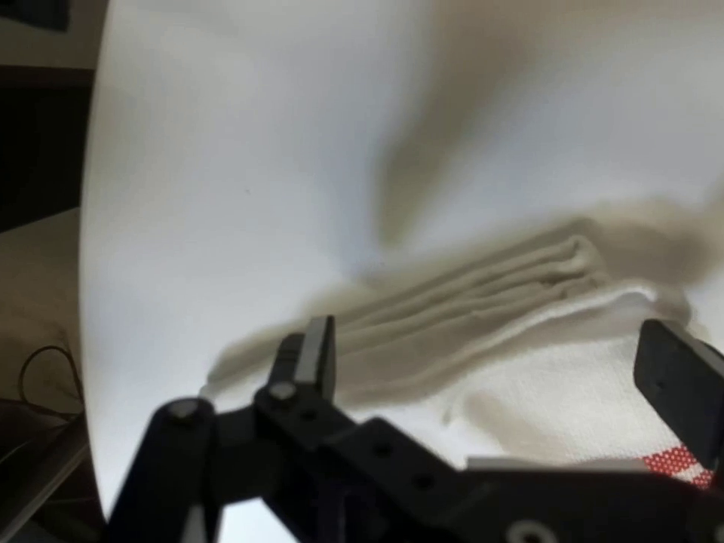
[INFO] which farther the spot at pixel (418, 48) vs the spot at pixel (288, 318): the spot at pixel (288, 318)
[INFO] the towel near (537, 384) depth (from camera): 7 inches
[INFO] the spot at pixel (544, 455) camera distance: 7 inches
